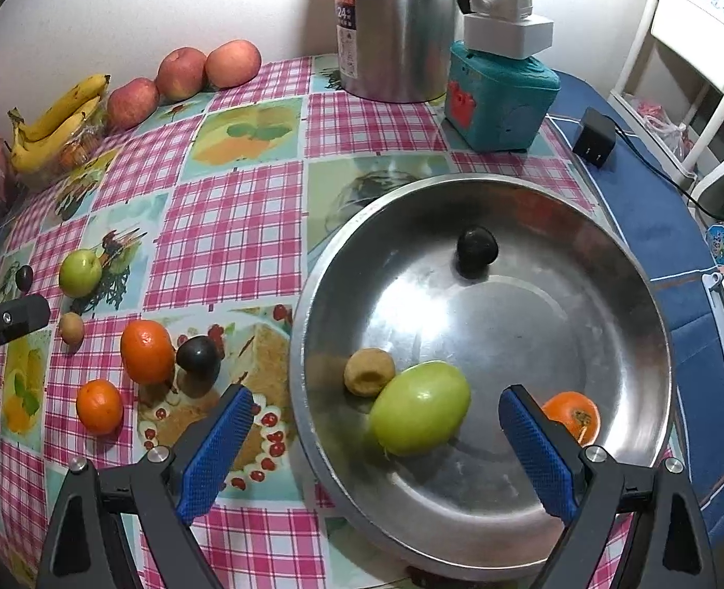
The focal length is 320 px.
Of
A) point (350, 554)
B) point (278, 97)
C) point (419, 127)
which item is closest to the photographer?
point (350, 554)

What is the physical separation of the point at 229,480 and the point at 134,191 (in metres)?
0.276

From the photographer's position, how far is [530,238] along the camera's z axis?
0.641ft

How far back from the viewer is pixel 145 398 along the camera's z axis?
163 millimetres

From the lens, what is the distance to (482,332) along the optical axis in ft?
0.580

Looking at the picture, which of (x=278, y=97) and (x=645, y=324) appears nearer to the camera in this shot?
(x=645, y=324)

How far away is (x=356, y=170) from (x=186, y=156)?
175 millimetres

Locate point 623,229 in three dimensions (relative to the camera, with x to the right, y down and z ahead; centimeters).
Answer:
(23.3, -6.0, 20.9)

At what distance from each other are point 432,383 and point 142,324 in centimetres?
16.0

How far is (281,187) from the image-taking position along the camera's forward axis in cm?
23.1

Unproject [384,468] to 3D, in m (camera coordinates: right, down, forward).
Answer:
(0.010, 0.087, 0.142)

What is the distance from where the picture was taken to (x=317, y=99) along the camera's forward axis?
0.289m

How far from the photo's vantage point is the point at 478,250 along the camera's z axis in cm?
18.1

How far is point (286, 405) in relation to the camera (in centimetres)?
16.3

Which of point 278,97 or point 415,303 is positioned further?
point 278,97

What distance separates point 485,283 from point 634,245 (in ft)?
0.547

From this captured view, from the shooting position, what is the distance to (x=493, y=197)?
0.625ft
